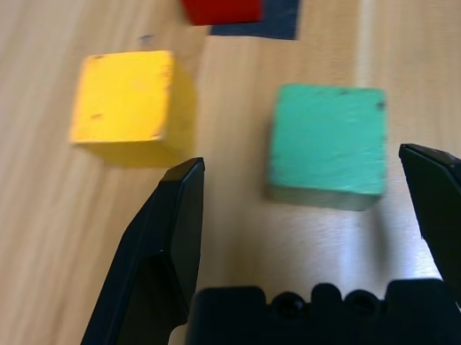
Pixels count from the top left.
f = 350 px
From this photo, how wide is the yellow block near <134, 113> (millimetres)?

About 51 millimetres

